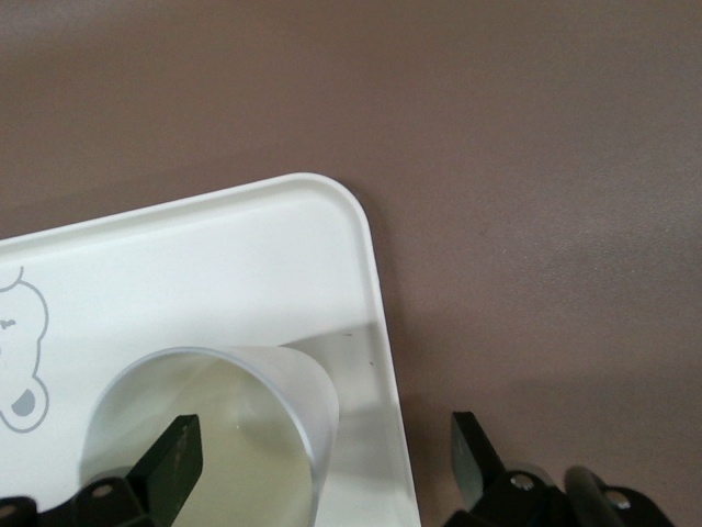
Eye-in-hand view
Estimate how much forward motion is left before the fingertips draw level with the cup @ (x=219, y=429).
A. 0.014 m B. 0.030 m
B.
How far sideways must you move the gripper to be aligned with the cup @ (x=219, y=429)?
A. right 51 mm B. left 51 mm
B.
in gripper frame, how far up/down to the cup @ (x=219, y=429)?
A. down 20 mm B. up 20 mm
A.
